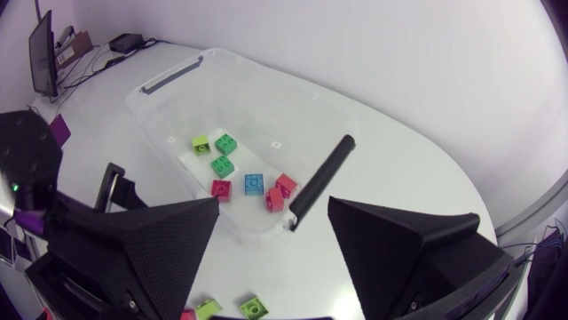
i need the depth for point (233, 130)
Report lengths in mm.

Maybe 404 mm.

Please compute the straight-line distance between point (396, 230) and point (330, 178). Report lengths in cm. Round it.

They're about 12 cm apart.

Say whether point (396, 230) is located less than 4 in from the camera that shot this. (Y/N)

Y

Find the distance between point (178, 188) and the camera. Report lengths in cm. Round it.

About 34 cm.

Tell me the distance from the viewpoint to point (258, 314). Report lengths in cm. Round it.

Estimated at 22 cm.

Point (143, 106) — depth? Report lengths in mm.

260 mm, roughly.

